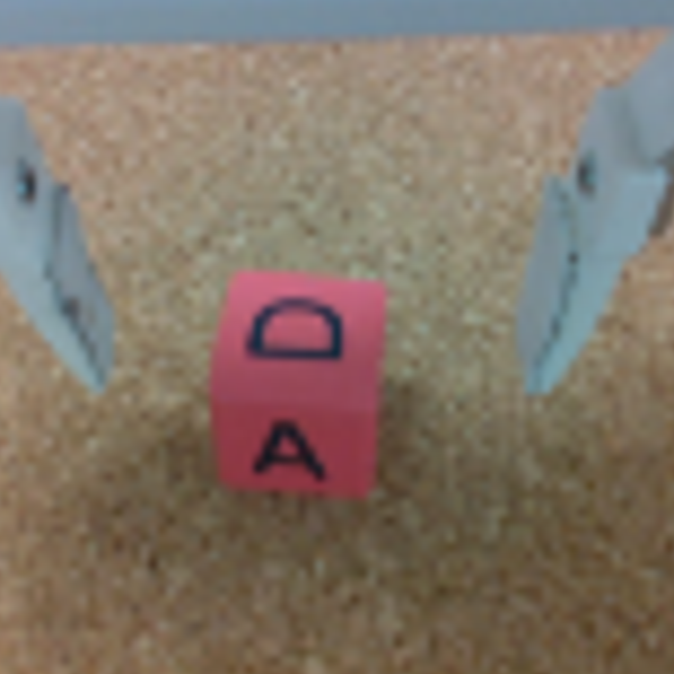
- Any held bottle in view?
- No.
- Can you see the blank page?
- No.
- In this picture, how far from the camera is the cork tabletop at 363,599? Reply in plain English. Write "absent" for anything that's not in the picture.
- About 0.195 m.
